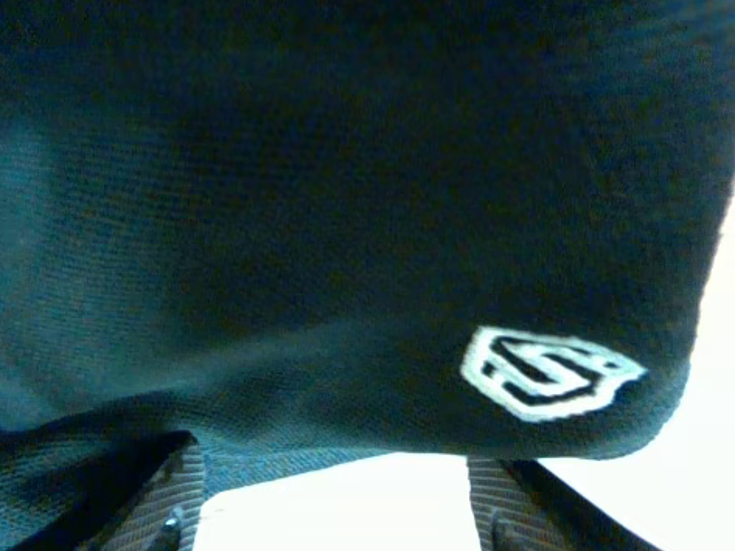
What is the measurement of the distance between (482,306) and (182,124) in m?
0.04

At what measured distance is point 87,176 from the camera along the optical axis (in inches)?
2.45

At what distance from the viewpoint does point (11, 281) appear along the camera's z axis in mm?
70

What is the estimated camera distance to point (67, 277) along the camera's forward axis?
0.07 metres

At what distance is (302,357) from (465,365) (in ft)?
0.08

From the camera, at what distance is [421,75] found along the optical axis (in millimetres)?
56

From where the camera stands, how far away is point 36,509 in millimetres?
83

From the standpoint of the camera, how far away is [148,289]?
67 mm

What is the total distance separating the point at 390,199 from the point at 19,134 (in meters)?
0.05

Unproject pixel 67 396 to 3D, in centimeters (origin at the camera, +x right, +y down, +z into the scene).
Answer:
(-4.9, 2.0, 7.9)

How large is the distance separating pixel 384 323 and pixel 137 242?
0.114 feet

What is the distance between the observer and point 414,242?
2.47 inches

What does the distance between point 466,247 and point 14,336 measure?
68 millimetres

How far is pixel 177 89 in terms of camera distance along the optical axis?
58mm

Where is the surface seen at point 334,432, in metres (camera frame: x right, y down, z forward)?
(-0.005, 0.026, 0.083)

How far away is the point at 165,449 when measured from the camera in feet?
0.26

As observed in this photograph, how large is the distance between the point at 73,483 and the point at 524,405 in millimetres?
77

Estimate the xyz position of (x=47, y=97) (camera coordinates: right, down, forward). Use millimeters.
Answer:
(-40, -22, 60)
